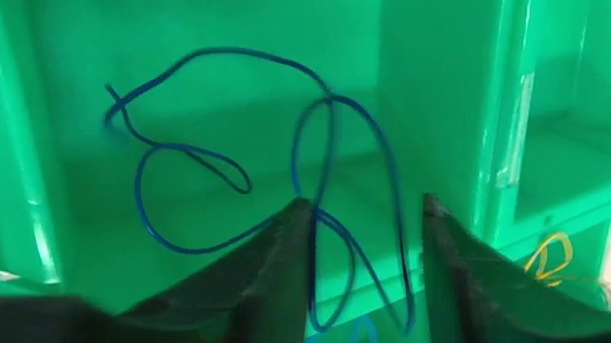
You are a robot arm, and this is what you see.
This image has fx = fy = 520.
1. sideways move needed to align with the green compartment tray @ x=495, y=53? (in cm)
4.6cm right
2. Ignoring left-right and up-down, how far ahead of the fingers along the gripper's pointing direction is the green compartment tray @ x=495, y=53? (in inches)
roughly 2.4in
